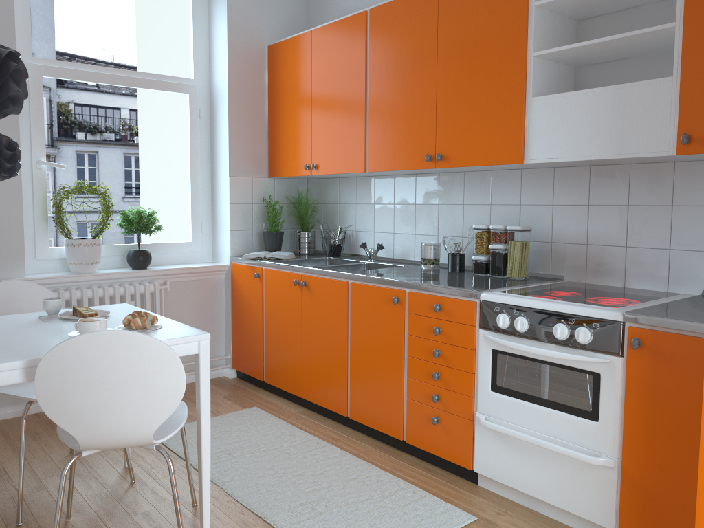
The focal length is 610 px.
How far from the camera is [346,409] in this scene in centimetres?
333

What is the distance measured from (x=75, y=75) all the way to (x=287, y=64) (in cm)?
134

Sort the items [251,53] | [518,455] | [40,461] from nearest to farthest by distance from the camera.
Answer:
[518,455] → [40,461] → [251,53]

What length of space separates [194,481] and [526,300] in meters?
1.63

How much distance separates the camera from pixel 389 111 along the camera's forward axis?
133 inches

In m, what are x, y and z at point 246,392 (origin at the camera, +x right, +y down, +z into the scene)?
(-0.57, 0.88, 3.97)

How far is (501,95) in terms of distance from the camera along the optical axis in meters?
2.81

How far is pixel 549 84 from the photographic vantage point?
2.78 metres

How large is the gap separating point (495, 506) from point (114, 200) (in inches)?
114

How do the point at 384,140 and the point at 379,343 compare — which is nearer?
the point at 379,343

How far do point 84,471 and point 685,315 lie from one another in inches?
101

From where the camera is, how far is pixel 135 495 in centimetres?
258

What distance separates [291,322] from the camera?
3693 mm

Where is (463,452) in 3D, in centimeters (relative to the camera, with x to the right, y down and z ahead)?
(57, 86, 269)

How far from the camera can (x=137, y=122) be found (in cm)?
402

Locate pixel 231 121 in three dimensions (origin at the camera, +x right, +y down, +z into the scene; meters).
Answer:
(-0.70, -0.93, 4.17)

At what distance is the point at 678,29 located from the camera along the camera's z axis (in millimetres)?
2217

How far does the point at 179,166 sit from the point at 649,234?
295 centimetres

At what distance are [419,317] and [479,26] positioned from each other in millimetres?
1401

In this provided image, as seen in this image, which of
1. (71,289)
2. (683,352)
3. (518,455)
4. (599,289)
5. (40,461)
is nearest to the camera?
(683,352)

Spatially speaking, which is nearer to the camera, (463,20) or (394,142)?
(463,20)

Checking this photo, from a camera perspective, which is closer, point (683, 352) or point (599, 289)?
point (683, 352)

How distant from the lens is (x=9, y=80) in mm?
2012
